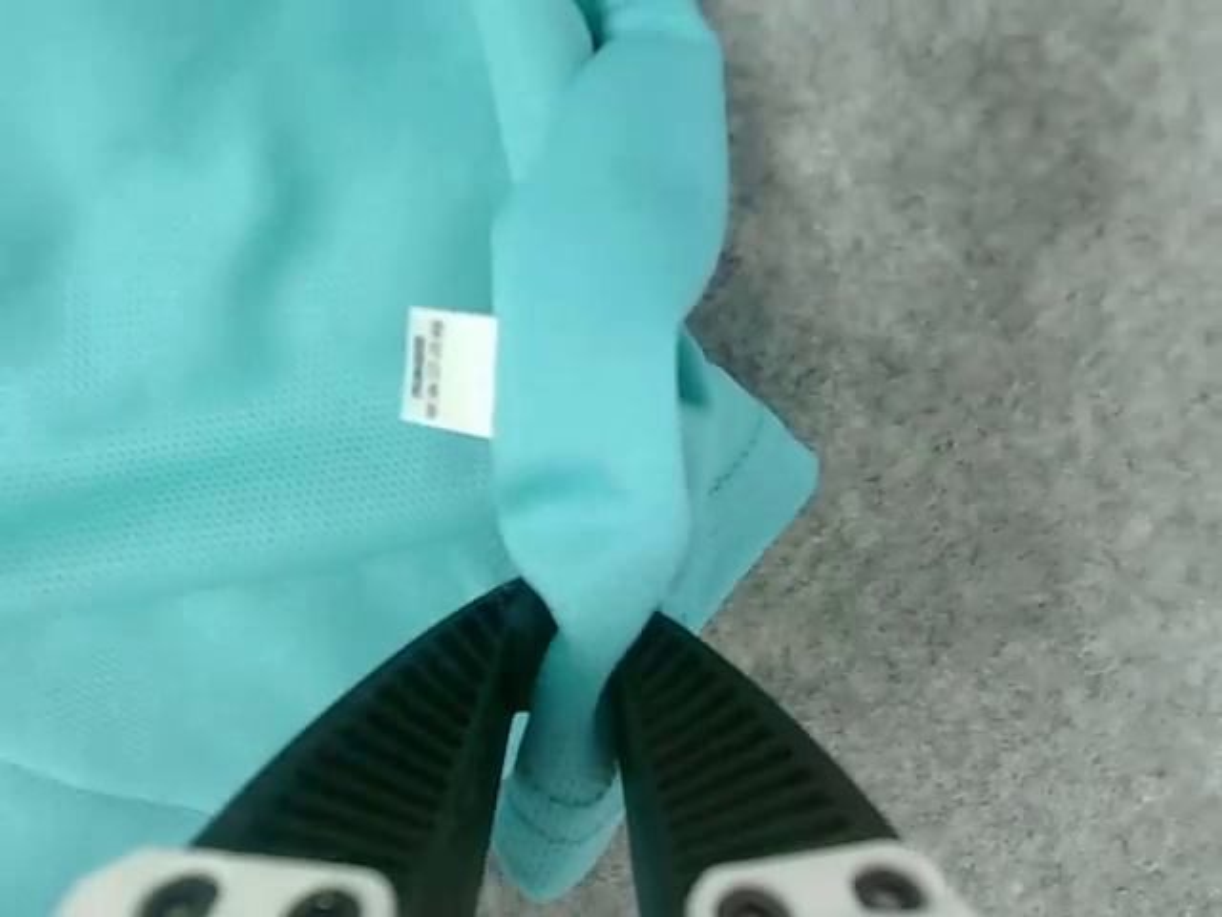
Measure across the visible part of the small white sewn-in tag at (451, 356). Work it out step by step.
Real span ≈ 1.8 cm
Edges: (446, 428), (455, 311)
Span in the image = √((455 - 446)² + (428 - 311)²) = 117 px
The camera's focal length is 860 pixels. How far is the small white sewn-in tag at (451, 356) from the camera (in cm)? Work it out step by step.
Distance = focal length × real span / span in the image = 860 × 1.8 / 117 = 13.2 cm
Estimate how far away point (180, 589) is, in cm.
13.8
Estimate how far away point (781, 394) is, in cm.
16.6
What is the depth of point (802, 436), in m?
0.169
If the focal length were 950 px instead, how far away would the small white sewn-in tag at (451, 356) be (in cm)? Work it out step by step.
Distance = focal length × real span / span in the image = 950 × 1.8 / 117 = 14.6 cm
